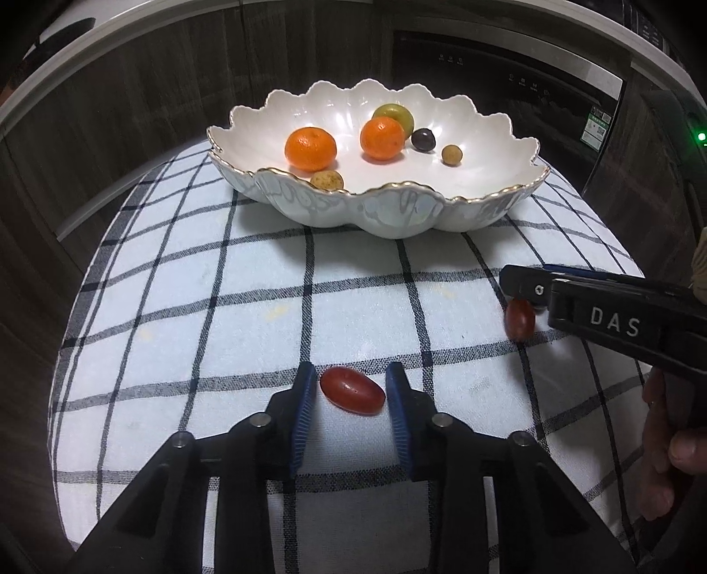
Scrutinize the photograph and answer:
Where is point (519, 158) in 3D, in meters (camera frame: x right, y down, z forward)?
(0.147, -0.124, 0.178)

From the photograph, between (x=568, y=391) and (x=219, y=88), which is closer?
(x=568, y=391)

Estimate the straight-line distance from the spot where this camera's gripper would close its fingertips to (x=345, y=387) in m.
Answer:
0.02

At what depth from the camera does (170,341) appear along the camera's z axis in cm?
13.5

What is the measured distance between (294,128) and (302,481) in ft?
1.02

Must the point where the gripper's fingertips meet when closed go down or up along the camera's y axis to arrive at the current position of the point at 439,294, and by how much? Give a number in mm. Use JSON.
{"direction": "up", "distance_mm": 39}

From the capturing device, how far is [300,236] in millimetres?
185

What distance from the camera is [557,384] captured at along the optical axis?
0.12 m

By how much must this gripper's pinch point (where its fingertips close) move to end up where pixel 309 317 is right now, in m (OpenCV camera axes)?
(-0.022, -0.026, 0.018)

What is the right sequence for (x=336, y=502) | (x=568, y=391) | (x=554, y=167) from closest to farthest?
(x=336, y=502) < (x=568, y=391) < (x=554, y=167)

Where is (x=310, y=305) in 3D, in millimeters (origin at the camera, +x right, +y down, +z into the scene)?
(-23, 3, 153)

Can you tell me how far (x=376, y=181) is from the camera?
217mm

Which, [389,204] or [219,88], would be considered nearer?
[389,204]

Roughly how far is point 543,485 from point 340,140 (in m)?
0.33

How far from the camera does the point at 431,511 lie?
0.09 metres

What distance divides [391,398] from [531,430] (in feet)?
0.26

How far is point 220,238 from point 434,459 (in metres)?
0.19

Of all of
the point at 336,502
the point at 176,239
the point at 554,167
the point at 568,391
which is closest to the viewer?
the point at 336,502

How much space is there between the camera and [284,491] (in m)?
0.09

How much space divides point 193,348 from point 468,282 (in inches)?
6.74

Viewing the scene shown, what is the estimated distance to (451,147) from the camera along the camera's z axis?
22.9 centimetres

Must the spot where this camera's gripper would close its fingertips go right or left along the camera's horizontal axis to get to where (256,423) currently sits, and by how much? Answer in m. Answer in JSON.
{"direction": "left", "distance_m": 0.029}

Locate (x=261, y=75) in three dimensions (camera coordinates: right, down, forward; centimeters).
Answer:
(-20.5, -51.8, 43.9)

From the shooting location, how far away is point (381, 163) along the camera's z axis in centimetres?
23.6

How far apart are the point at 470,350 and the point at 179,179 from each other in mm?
329

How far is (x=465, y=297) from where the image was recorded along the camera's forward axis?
156 mm

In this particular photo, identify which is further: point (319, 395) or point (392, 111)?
point (392, 111)
